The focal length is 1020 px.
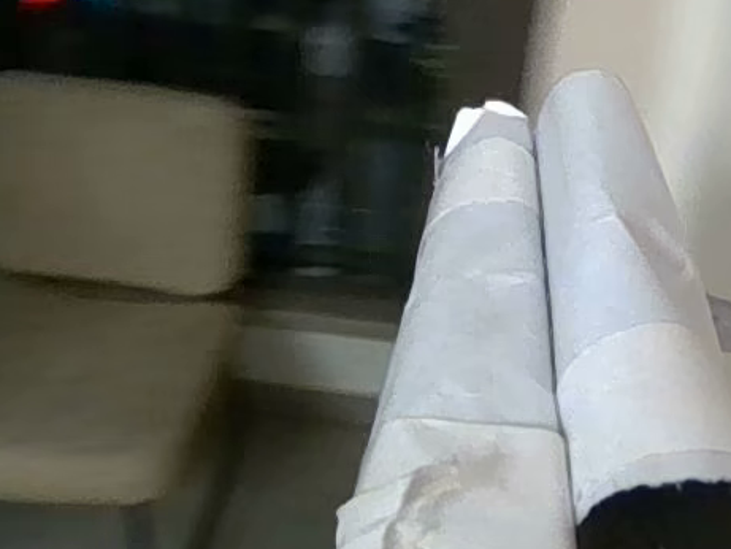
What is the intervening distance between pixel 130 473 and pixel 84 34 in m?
0.956

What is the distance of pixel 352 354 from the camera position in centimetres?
216.7

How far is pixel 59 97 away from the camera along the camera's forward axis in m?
1.874

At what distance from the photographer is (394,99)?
2.028 metres

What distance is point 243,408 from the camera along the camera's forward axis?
2.227 m

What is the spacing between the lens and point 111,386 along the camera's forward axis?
1703 millimetres

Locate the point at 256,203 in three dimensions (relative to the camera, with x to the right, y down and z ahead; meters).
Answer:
(-0.226, -0.150, 2.167)

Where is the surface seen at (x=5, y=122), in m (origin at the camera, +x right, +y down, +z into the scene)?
(-0.648, -0.277, 1.895)

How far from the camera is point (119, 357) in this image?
5.842 feet

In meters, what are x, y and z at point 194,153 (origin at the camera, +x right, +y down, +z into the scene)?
(-0.308, -0.222, 1.879)

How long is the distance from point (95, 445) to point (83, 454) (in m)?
0.023

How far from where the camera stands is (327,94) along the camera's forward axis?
2.046m

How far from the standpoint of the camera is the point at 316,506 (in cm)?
200.3

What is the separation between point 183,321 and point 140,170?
28.6 cm

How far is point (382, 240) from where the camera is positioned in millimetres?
2170
